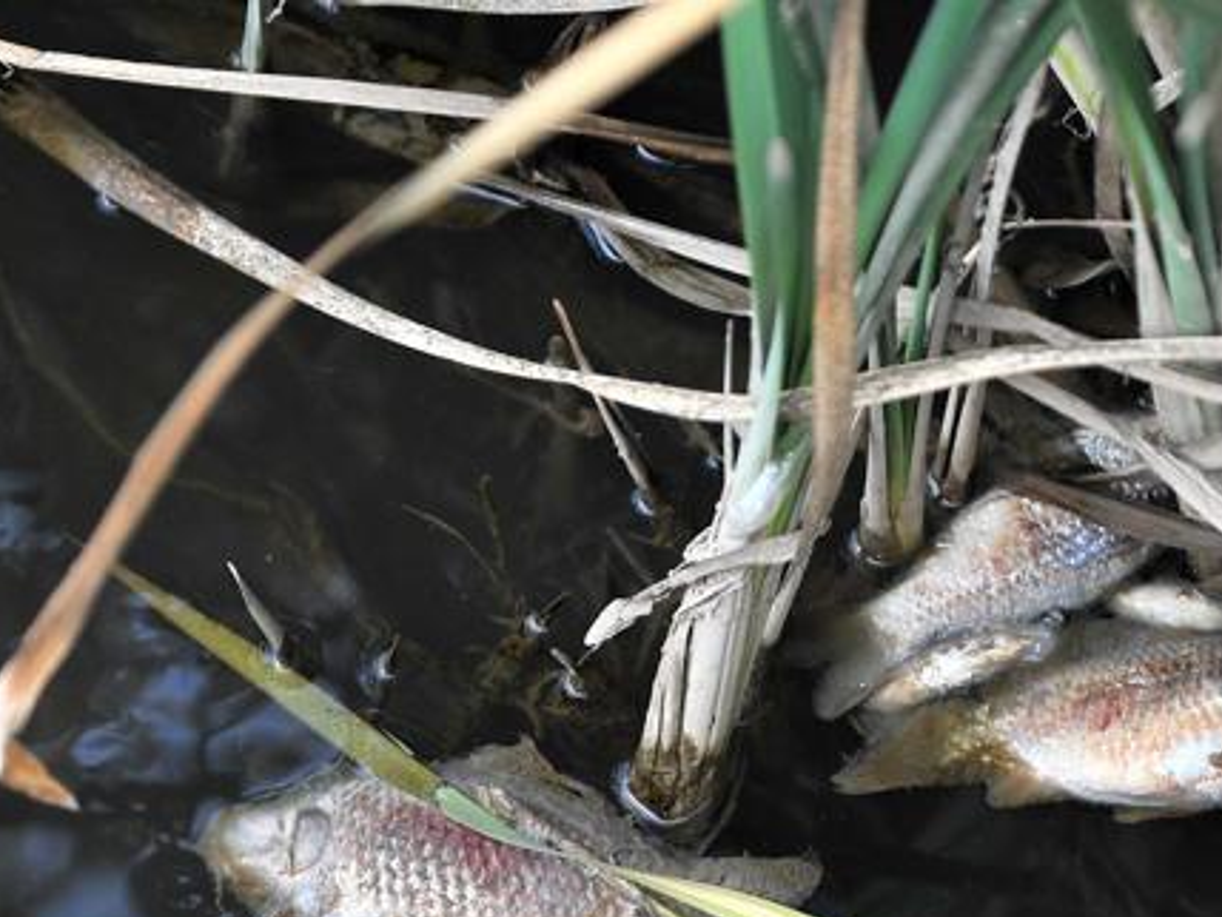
Operator: What's the span of the broken reed stem near (611,417) along its longest direction?
a: 7 cm
b: 3 cm
c: 5 cm
d: 4 cm
Robot: a
Operator: How far off is the broken reed stem near (611,417) from whoever took this picture?
a: 98 cm
b: 186 cm
Robot: a
